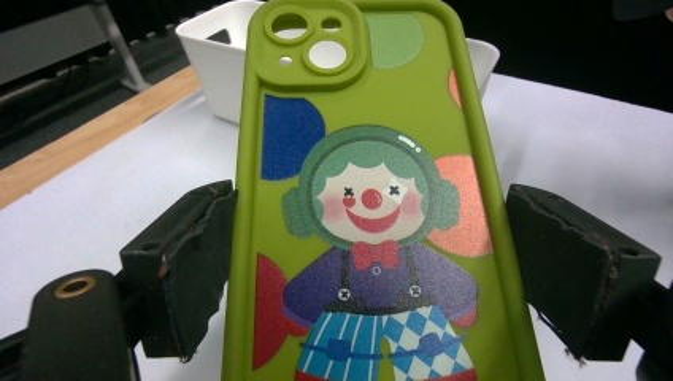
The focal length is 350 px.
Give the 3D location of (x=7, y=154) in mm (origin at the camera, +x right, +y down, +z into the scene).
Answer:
(-1325, -146, 1377)

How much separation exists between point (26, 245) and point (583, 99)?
55.2 cm

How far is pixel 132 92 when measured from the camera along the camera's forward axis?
1.67 m

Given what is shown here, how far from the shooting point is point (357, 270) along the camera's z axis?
0.08 metres

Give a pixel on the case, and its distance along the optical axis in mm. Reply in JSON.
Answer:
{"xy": [373, 199], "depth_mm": 88}

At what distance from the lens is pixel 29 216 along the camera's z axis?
11.47 inches

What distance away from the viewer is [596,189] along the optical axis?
0.954 ft

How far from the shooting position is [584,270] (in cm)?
6.5

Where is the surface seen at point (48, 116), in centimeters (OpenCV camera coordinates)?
(-130.8, -33.7, 155.0)

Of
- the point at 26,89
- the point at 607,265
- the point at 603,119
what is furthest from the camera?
the point at 26,89

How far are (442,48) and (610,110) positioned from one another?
1.218 feet

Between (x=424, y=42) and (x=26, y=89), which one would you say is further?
(x=26, y=89)

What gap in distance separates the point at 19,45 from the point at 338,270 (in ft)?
5.75

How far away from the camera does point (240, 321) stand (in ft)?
0.25

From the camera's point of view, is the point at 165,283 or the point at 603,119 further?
the point at 603,119

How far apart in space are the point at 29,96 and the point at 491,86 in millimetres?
2111

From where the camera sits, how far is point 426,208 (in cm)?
8.7

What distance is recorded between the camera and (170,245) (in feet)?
0.21
